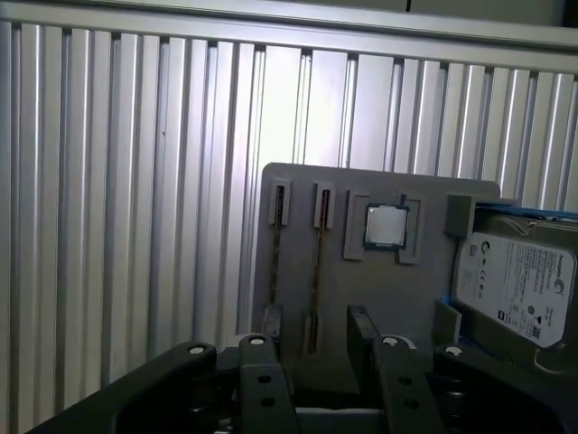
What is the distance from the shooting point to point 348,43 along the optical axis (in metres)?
0.295

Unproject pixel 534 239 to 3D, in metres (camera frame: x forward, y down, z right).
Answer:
(0.217, 0.011, 0.150)

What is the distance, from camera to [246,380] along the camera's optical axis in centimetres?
9.0

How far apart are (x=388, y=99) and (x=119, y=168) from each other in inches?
9.25

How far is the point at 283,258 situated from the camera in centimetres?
30.2

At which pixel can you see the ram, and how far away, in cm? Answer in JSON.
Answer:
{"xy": [317, 262], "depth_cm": 30.1}

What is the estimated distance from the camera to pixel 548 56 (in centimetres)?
30.2

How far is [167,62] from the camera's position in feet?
0.966

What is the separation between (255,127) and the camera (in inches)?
11.82

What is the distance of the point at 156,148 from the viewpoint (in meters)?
0.300

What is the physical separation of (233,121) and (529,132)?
0.257 metres

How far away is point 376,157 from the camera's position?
30.5cm

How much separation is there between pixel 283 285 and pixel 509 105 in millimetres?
250

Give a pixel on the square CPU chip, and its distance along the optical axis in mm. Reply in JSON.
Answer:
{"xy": [386, 226], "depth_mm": 292}

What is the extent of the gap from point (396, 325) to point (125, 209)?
25.6 centimetres

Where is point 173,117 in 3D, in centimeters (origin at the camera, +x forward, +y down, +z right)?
(29.7, -8.6, -9.7)

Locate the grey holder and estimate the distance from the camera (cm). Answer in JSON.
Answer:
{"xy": [424, 271], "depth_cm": 30.8}
